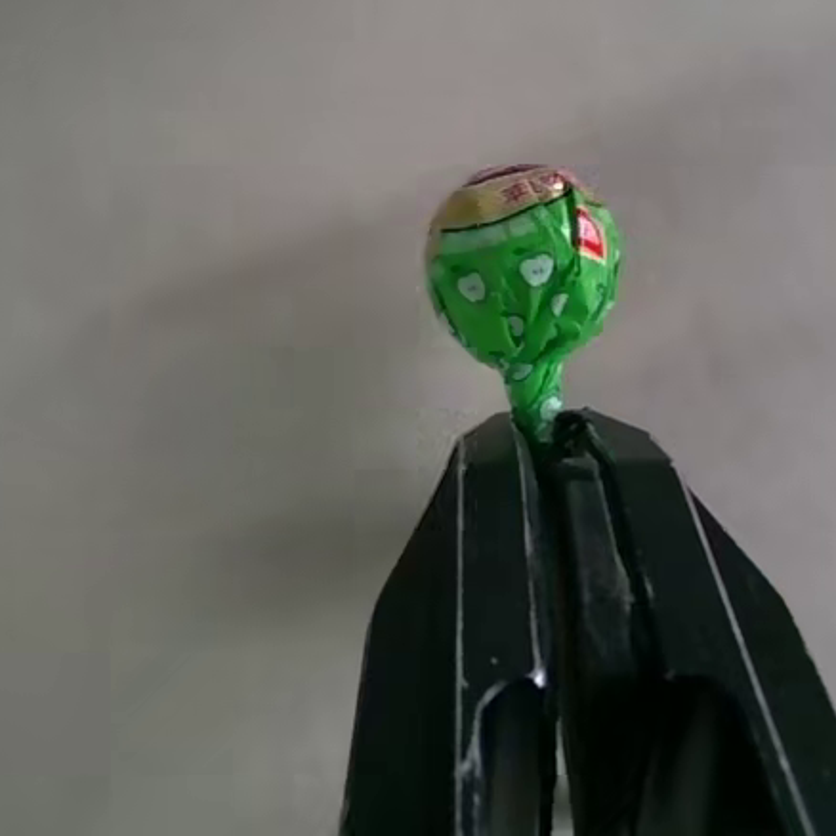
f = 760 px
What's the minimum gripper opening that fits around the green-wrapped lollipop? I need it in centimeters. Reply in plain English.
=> Maybe 2.3 cm.
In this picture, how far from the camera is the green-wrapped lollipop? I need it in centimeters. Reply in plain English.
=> 8.6 cm.
